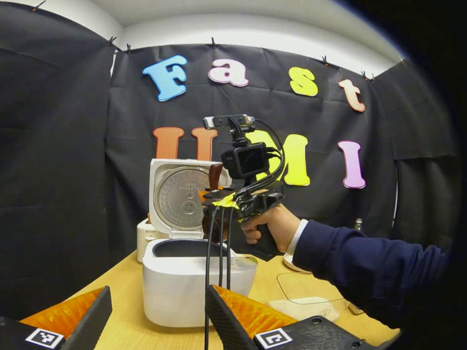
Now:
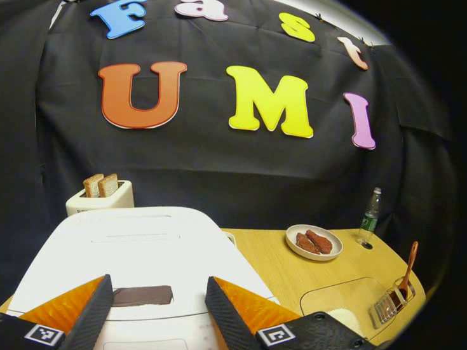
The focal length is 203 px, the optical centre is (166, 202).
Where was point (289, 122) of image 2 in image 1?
[290, 175]
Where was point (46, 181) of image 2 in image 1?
[108, 214]
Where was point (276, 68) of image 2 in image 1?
[283, 128]
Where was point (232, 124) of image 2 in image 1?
hidden
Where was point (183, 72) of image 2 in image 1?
[214, 137]
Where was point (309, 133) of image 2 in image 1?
[307, 182]
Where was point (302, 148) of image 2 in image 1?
[301, 194]
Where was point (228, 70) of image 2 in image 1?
[246, 134]
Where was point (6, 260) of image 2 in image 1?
[65, 268]
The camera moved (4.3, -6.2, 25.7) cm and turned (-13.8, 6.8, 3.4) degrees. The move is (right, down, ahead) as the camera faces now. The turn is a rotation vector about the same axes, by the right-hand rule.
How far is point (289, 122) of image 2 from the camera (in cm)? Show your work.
Match in image 1: (290, 175)
Lens distortion: too large to triangulate
Depth by eye: about 55.6 cm
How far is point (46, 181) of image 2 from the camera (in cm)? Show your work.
Match in image 1: (108, 214)
Lens distortion: too large to triangulate
Depth by eye: about 67.0 cm
